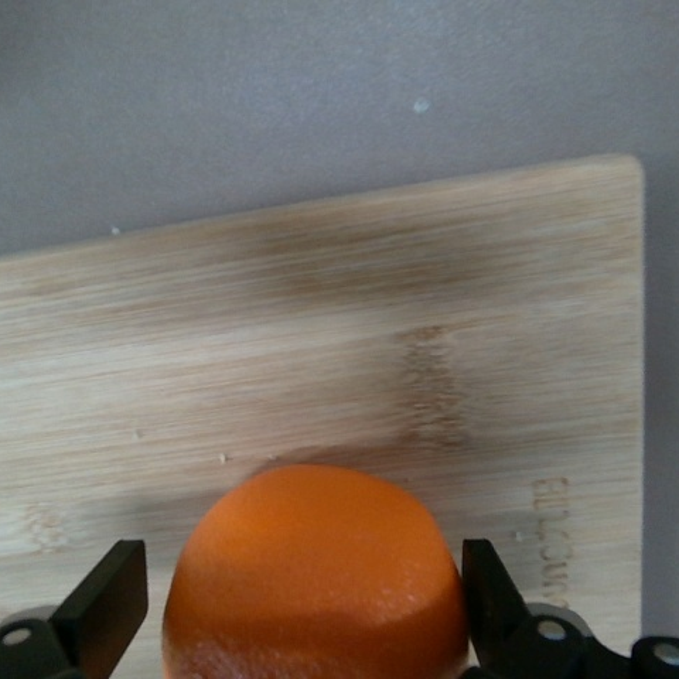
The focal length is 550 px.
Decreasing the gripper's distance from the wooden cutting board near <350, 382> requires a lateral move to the right.
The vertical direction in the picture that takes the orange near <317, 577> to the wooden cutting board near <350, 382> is up.
